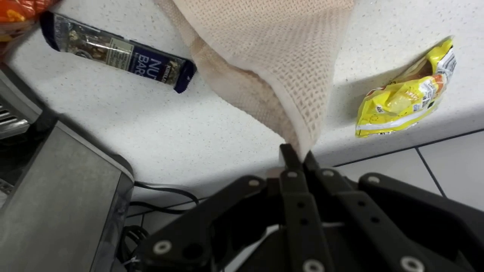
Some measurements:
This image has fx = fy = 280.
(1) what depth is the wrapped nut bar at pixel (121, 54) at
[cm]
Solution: Approximately 30.6cm.
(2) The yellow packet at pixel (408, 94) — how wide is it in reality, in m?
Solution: Approximately 0.064m.
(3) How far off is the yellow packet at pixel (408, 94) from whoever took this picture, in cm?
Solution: Approximately 32.2cm.
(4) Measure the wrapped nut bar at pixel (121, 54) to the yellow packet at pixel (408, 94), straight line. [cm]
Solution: Approximately 33.1cm.
